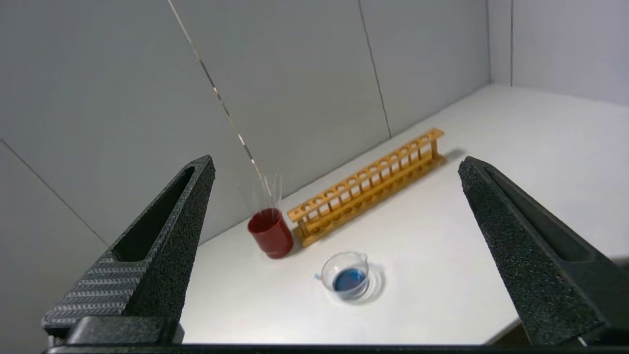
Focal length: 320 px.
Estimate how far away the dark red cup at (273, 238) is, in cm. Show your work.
Actual span ≈ 11.3 cm
Edge pixels: (260, 211), (282, 257)
Apparent span = sqrt((282 - 260)^2 + (257 - 211)^2) = 51 px
Depth = focal length * actual span / apparent span = 320 * 11.3 / 51 = 70.9 cm
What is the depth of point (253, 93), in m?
0.74
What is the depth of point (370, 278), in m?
0.58
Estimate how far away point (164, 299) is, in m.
0.08
